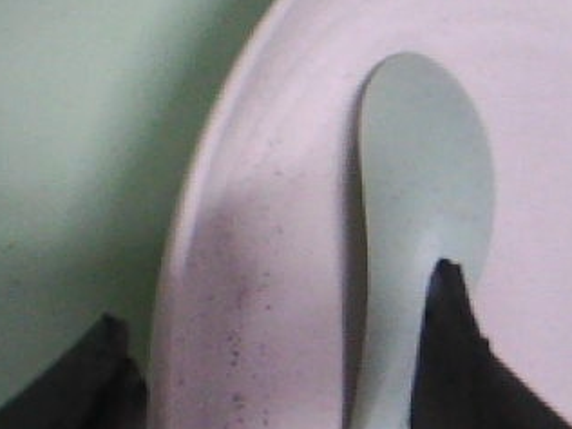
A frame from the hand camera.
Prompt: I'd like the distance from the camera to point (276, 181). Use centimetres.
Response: 17.0 centimeters

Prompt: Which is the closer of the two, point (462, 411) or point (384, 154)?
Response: Point (462, 411)

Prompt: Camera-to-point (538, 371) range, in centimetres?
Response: 21.4 centimeters

